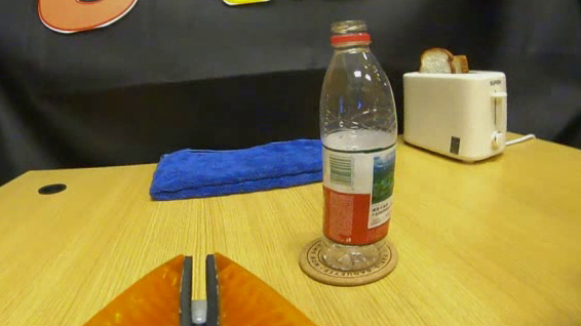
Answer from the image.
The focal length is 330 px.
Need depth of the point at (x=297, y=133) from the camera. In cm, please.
65.1 cm
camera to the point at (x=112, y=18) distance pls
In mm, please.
533 mm
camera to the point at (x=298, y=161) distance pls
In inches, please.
19.7 in
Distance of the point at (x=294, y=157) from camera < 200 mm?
no
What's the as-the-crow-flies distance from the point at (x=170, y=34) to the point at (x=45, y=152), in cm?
42.3 cm
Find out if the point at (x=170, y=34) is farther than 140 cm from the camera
no
